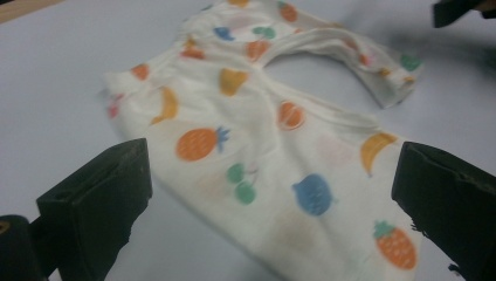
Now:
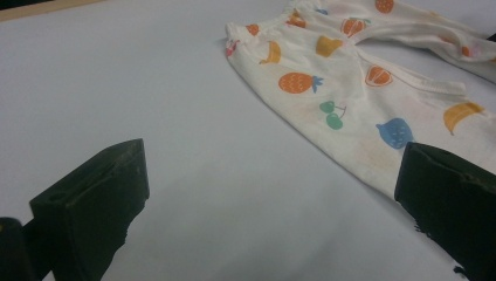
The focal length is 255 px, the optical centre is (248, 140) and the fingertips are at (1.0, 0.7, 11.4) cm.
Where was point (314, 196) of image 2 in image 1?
out of view
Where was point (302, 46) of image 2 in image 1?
[203, 82]
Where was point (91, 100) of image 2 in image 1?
out of view
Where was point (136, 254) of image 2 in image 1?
out of view
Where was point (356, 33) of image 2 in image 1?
[262, 54]
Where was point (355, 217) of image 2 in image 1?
out of view
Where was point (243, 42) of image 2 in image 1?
[129, 94]
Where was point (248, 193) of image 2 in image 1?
out of view
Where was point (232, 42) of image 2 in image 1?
[113, 99]
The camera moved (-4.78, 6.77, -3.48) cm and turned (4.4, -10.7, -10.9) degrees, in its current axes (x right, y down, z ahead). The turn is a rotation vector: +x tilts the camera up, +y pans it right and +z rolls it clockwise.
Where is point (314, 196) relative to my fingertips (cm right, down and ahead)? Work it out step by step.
In image 1: out of view, so can't triangulate
Depth by eye ≈ 16.2 cm
Right of the camera = (x − centre x) × depth ÷ focal length = (314 − 248) × 16.2 ÷ 255 = 4.2 cm
Down from the camera = (y − centre y) × depth ÷ focal length = (196 − 140) × 16.2 ÷ 255 = 3.6 cm
Offset = (right, down, depth) − fingertips = (4.2, 3.6, 16.2) − (1.0, 0.7, 11.4) = (3.2, 2.9, 4.8) cm
Would closing now pinch that exact spot? no
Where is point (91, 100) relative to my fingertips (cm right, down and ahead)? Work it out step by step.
In image 1: out of view, so can't triangulate
Depth by eye ≈ 21.2 cm
Right of the camera = (x − centre x) × depth ÷ focal length = (91 − 248) × 21.2 ÷ 255 = -13.1 cm
Down from the camera = (y − centre y) × depth ÷ focal length = (100 − 140) × 21.2 ÷ 255 = -3.3 cm
Offset = (right, down, depth) − fingertips = (-13.1, -3.3, 21.2) − (1.0, 0.7, 11.4) = (-14.1, -4.0, 9.8) cm
Would closing now pinch that exact spot? no
